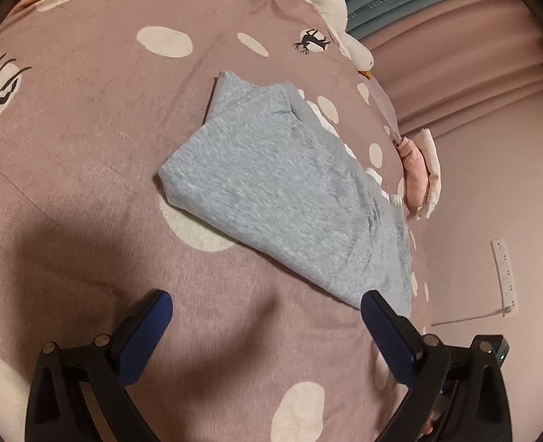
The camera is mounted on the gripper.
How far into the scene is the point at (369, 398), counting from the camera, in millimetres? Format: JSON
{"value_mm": 202}
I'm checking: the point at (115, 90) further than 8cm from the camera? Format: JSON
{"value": true}
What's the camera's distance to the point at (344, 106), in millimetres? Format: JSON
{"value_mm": 444}
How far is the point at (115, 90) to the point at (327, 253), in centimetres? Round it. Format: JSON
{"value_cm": 21}
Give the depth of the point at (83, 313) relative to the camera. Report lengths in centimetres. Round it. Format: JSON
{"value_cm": 7}
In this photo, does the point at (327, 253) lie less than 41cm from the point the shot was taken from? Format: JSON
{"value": true}
